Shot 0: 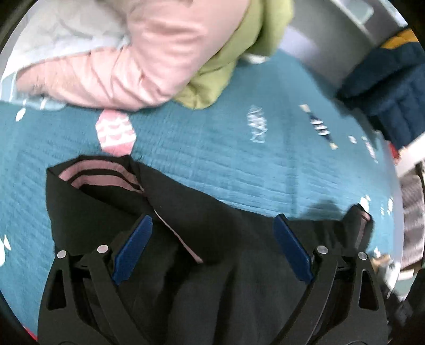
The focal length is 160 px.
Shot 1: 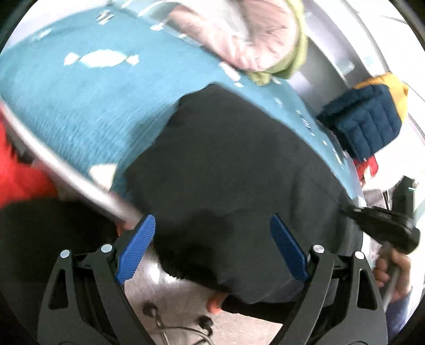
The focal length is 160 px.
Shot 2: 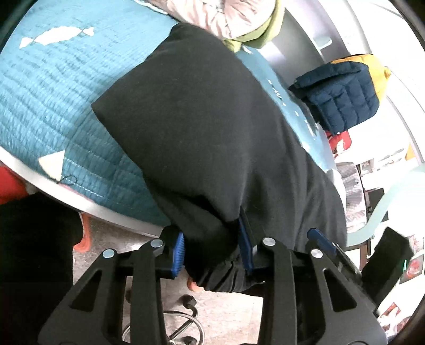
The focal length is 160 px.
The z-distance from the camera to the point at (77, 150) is 12.1 cm.
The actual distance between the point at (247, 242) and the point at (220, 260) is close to 3.5 cm.
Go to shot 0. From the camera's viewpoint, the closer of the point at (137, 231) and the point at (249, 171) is the point at (137, 231).
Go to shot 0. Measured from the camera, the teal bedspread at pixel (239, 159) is 25.3 cm away.
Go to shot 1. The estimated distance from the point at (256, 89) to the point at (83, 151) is 53.0 cm.
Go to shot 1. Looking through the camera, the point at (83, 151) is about 14.6 cm away.
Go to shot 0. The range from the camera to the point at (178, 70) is 16.2 cm.
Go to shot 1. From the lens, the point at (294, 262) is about 7.0 cm away.
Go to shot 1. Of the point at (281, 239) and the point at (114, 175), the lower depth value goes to the point at (281, 239).
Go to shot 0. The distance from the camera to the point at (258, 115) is 30.6 cm.
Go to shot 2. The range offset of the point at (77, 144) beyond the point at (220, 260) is 2.2 cm.
